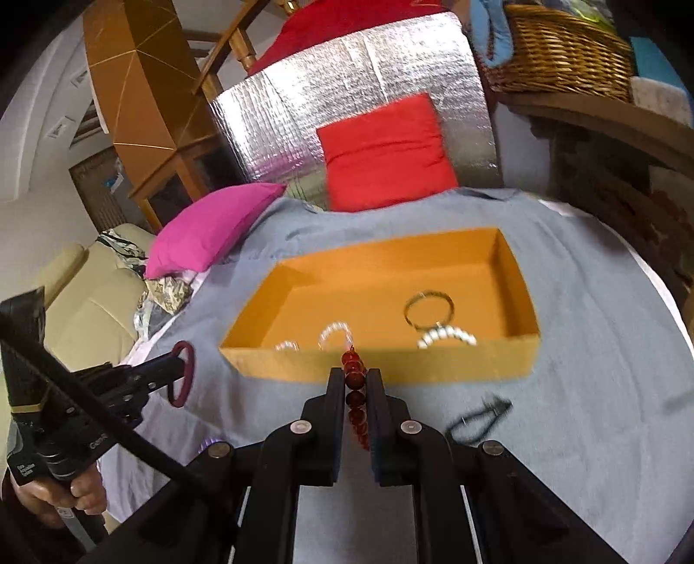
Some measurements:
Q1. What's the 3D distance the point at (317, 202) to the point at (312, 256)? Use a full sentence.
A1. The point at (312, 256) lies at a distance from the point at (317, 202) of about 28.2 inches.

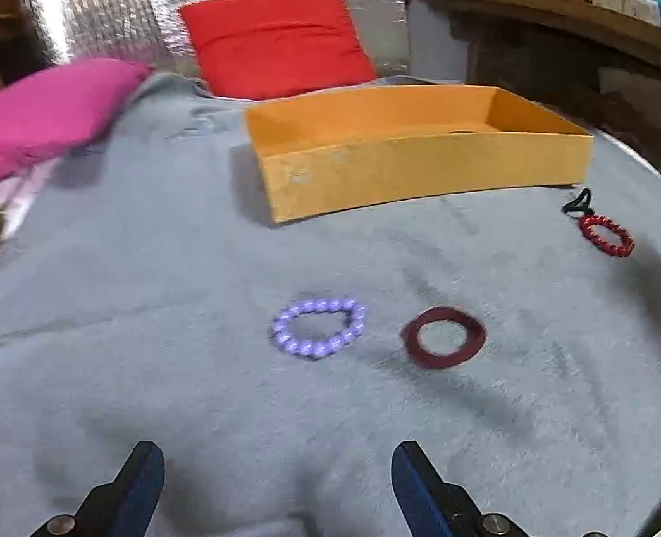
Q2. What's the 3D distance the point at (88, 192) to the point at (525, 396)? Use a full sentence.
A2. The point at (525, 396) lies at a distance from the point at (88, 192) of about 21.9 inches.

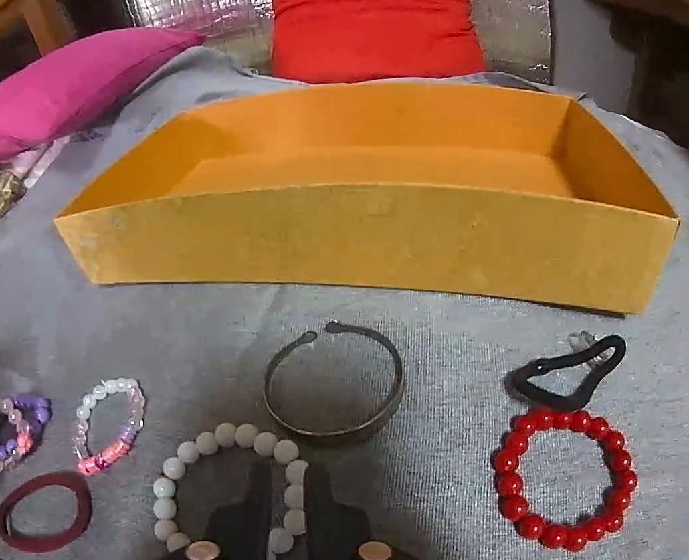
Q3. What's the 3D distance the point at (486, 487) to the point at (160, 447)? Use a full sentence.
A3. The point at (160, 447) lies at a distance from the point at (486, 487) of about 5.5 inches.

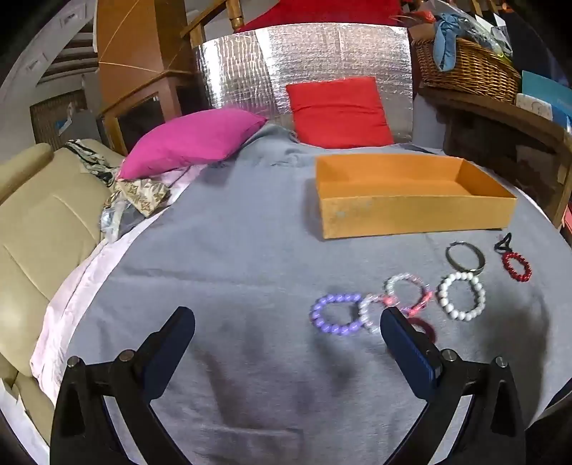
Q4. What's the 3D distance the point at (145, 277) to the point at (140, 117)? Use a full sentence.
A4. The point at (140, 117) lies at a distance from the point at (145, 277) of about 33.5 inches.

